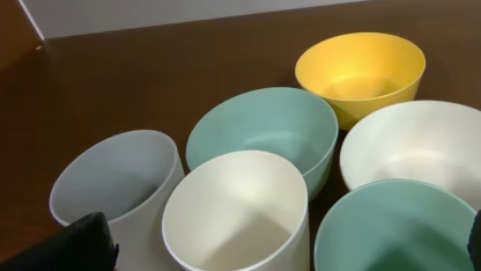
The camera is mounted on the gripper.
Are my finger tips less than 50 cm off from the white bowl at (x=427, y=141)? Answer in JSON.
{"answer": true}
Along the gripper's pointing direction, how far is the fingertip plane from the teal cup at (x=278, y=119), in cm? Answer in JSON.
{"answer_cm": 23.1}
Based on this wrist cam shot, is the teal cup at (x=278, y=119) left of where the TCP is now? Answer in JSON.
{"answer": true}
